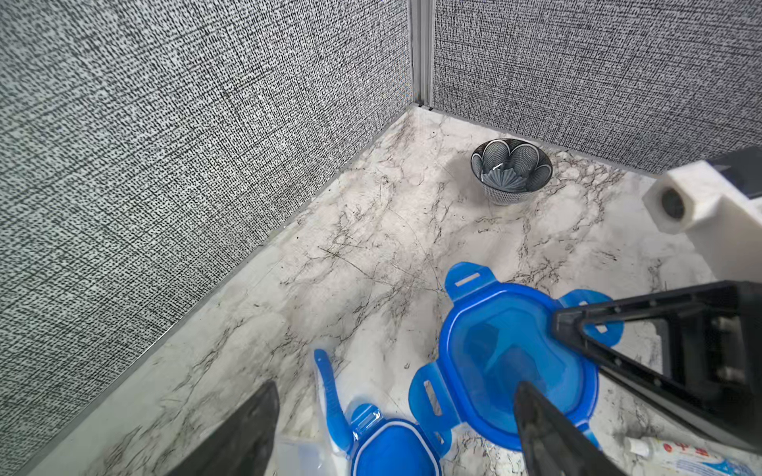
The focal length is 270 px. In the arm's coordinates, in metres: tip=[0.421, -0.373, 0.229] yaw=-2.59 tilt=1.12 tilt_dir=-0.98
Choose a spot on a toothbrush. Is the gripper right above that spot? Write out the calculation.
Toothbrush: at (330, 396)
Where the gripper would land: (405, 435)
Offset right in the picture ≈ -0.079 m
Offset up in the picture ≈ 0.032 m
Picture right, in the arm's axes = (cos(yaw), sin(yaw)) = (cos(-2.59), sin(-2.59)) = (-0.852, -0.524)
Picture up, in the arm's axes = (-sin(yaw), cos(yaw)) = (0.524, -0.852)
Move = offset right × picture right + offset up × picture up = -0.079 × (-0.852, -0.524) + 0.032 × (0.524, -0.852) = (0.084, 0.014) m
Target = tip + move = (0.421, -0.373) + (0.084, 0.014) = (0.505, -0.359) m
Distance to move = √(0.084² + 0.014²) = 0.085 m
Lined up (within 0.02 m)? 0.085 ≥ 0.02, so no
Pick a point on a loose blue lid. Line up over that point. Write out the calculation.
Loose blue lid: at (392, 450)
Where the gripper would land: (405, 435)
Offset right in the picture ≈ -0.013 m
Offset up in the picture ≈ -0.010 m
Picture right, in the arm's axes = (cos(yaw), sin(yaw)) = (cos(-2.59), sin(-2.59)) = (-0.852, -0.524)
Picture up, in the arm's axes = (-sin(yaw), cos(yaw)) = (0.524, -0.852)
Move = offset right × picture right + offset up × picture up = -0.013 × (-0.852, -0.524) + (-0.010) × (0.524, -0.852) = (0.006, 0.015) m
Target = tip + move = (0.421, -0.373) + (0.006, 0.015) = (0.427, -0.358) m
Distance to move = √(0.006² + 0.015²) = 0.016 m
Lined up before the move (within 0.02 m)? 0.016 < 0.02, so yes
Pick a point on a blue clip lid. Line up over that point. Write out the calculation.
Blue clip lid: at (516, 363)
Where the gripper would land: (405, 435)
Offset right in the picture ≈ 0.068 m
Offset up in the picture ≈ 0.024 m
Picture right, in the arm's axes = (cos(yaw), sin(yaw)) = (cos(-2.59), sin(-2.59)) = (-0.852, -0.524)
Picture up, in the arm's axes = (-sin(yaw), cos(yaw)) = (0.524, -0.852)
Move = offset right × picture right + offset up × picture up = 0.068 × (-0.852, -0.524) + 0.024 × (0.524, -0.852) = (-0.045, -0.056) m
Target = tip + move = (0.421, -0.373) + (-0.045, -0.056) = (0.376, -0.429) m
Distance to move = √((-0.045)² + (-0.056)²) = 0.072 m
Lined up before the move (within 0.02 m)? 0.072 ≥ 0.02, so no
